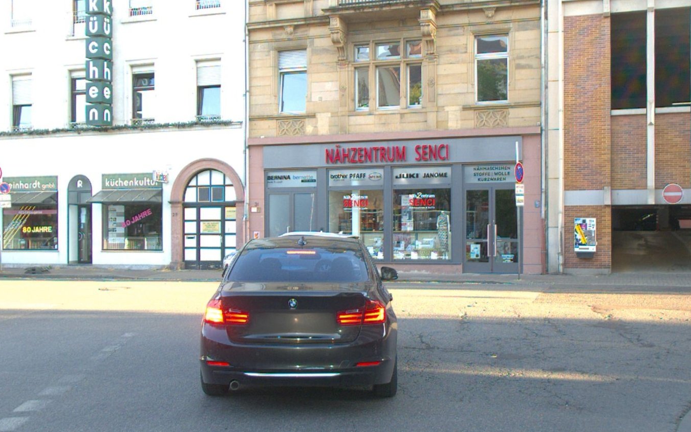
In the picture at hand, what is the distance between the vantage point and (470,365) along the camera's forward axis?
9.07 m

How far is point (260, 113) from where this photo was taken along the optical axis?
30.3 meters

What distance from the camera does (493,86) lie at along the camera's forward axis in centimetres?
3496

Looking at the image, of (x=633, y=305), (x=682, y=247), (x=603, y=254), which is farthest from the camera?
(x=682, y=247)

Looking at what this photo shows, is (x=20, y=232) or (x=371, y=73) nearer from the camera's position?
(x=371, y=73)

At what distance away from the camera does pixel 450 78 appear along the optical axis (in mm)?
28053

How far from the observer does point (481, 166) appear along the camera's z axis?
27664 millimetres

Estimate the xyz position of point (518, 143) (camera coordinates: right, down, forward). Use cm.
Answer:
(529, -211, 2522)

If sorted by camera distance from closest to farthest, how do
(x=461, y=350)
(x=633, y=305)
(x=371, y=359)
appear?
(x=371, y=359)
(x=461, y=350)
(x=633, y=305)

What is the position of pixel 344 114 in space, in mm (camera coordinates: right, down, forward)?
(-20, -3412, 29211)

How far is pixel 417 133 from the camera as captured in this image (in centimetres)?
2818

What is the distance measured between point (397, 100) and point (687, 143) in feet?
41.1

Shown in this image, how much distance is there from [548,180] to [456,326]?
51.5ft

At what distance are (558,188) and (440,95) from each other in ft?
16.4

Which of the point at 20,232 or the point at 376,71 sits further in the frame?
the point at 20,232

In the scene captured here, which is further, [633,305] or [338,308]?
[633,305]

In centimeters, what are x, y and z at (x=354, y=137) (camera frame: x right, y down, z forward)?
(34, -262, 2894)

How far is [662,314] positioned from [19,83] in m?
28.4

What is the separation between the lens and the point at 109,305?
16732 millimetres

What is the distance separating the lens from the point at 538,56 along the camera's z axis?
2713 centimetres

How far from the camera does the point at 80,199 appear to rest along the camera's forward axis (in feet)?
109

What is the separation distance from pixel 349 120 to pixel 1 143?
15.0 meters

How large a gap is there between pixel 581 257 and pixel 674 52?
11764 millimetres
